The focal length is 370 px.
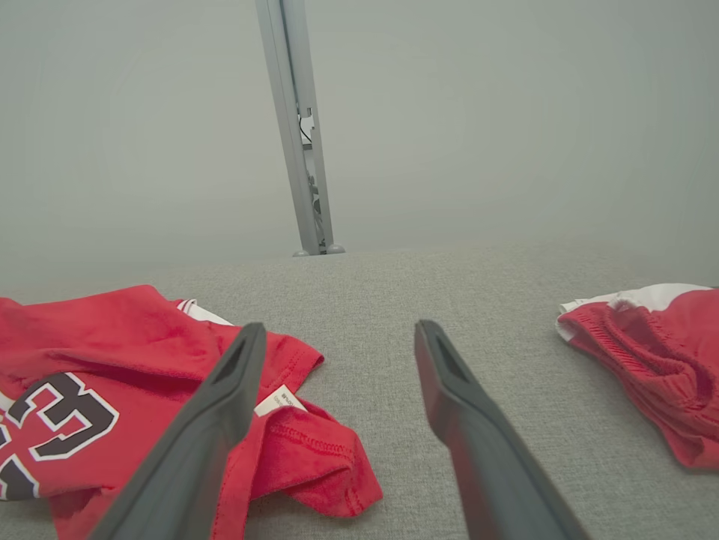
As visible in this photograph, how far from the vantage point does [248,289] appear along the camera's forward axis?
1.288 ft

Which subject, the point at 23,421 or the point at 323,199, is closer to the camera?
the point at 23,421

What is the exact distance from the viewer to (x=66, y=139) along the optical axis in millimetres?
653

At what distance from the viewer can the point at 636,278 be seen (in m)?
0.37

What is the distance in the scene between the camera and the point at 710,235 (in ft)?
2.56

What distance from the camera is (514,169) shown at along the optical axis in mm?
713

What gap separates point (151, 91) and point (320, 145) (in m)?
0.30

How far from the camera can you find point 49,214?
716 millimetres

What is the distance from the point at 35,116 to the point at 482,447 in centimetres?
88.3

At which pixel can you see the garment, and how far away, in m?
[82, 352], 0.208 m

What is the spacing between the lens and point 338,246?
789 mm

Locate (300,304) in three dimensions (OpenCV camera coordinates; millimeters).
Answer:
(-58, 34, 353)

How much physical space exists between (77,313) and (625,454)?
379mm

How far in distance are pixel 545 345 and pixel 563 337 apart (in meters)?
0.01

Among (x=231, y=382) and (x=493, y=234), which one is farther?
(x=493, y=234)

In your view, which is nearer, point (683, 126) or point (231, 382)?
point (231, 382)

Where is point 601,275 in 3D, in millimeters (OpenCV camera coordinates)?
(236, 6, 375)

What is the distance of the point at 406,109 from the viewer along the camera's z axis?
0.66 meters
